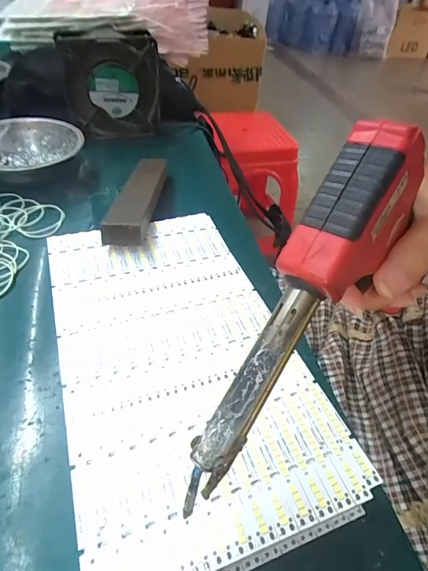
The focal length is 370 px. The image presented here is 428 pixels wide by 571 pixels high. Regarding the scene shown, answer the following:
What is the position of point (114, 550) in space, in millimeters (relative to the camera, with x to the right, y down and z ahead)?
(-45, 119, 166)

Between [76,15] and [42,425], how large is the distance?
0.71 m

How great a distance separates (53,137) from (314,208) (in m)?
0.41

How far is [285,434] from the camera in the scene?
210 mm

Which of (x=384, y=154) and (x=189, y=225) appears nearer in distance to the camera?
(x=384, y=154)

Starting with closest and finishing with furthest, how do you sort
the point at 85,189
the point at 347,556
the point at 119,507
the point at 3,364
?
the point at 119,507 < the point at 347,556 < the point at 3,364 < the point at 85,189

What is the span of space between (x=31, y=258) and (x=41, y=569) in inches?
9.28

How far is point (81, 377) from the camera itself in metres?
0.22

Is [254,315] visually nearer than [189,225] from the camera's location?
Yes

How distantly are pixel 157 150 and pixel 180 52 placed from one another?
39.5cm

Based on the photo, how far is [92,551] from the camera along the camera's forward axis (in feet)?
0.54

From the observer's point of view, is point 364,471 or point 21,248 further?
point 21,248

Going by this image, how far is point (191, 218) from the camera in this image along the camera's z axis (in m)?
0.35

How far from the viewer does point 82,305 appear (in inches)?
10.31

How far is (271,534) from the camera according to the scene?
0.17 metres

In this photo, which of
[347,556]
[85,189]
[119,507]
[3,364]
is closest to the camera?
[119,507]

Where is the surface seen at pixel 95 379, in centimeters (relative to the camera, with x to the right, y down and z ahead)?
(-7.2, 5.7, 22.3)

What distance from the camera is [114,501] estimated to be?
0.591ft

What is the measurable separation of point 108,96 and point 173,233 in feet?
0.82

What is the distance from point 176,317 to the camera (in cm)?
26.4

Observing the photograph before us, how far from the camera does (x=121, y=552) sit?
6.54 inches

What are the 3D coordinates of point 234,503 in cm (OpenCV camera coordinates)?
(1.0, 10.8, 18.3)

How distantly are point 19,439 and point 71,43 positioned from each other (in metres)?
0.41
